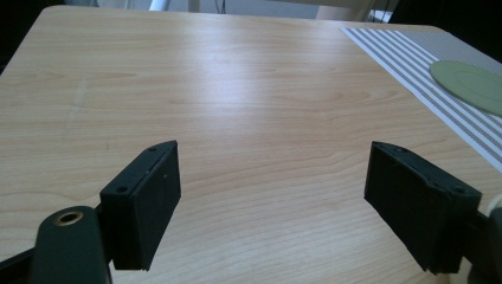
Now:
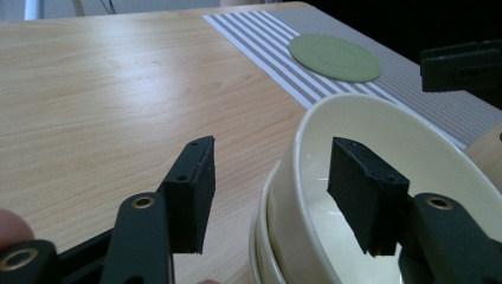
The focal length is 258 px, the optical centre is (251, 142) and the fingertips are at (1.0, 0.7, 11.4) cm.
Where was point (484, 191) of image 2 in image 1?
out of view
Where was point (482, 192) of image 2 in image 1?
out of view
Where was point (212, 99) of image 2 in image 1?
[363, 108]
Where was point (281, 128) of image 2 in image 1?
[435, 149]
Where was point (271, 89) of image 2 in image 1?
[419, 109]
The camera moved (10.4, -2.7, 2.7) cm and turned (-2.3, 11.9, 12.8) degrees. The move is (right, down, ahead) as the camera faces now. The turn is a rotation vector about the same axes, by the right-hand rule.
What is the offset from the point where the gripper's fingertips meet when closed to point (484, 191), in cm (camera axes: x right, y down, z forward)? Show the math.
Same point in image 1: out of view, so can't triangulate
Depth ≈ 13.9 cm
Right of the camera ≈ 12.7 cm
Down from the camera ≈ 2.7 cm
Offset = (right, down, depth) - fingertips = (12.7, 2.7, 13.9) - (1.0, 0.7, 11.4) = (11.7, 2.0, 2.5) cm
Between the fingers? no
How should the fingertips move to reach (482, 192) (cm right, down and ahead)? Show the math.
Same point in image 1: out of view, so can't triangulate
Depth ≈ 14.0 cm
Right of the camera ≈ 12.7 cm
Down from the camera ≈ 2.8 cm
Offset = (right, down, depth) - fingertips = (12.7, 2.8, 14.0) - (1.0, 0.7, 11.4) = (11.7, 2.1, 2.6) cm
Between the fingers? no
